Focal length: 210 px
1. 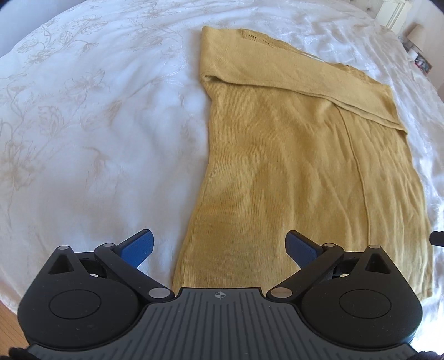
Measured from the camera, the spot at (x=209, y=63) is 23 centimeters away.
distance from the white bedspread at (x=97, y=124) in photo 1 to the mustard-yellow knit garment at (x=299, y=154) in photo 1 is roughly 20 centimeters
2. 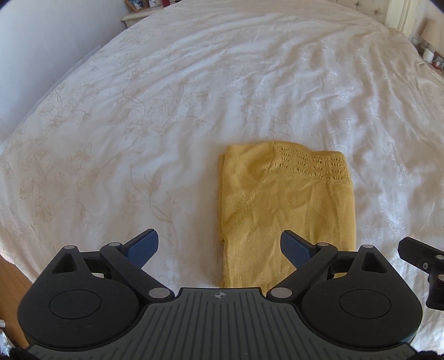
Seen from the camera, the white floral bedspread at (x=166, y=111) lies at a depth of 39 centimeters.
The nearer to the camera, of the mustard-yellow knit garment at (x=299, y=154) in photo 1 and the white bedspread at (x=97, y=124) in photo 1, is the white bedspread.
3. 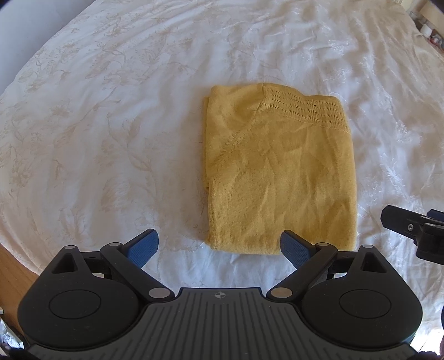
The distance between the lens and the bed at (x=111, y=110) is 28 centimeters.
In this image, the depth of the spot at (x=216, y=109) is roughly 26 centimeters.
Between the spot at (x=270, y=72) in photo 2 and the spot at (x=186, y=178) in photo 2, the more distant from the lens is the spot at (x=270, y=72) in photo 2.
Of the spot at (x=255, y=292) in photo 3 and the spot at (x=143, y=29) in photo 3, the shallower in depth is the spot at (x=255, y=292) in photo 3.
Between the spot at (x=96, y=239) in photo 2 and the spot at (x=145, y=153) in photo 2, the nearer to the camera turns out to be the spot at (x=96, y=239) in photo 2.
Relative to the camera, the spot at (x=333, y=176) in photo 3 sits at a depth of 22 centimeters.
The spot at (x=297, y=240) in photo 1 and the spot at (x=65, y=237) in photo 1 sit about 16 centimeters from each other.
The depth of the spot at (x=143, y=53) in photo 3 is 33 centimeters.
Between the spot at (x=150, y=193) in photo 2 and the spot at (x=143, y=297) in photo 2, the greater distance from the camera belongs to the spot at (x=150, y=193) in photo 2.
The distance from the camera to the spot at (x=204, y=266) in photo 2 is 26 centimeters.
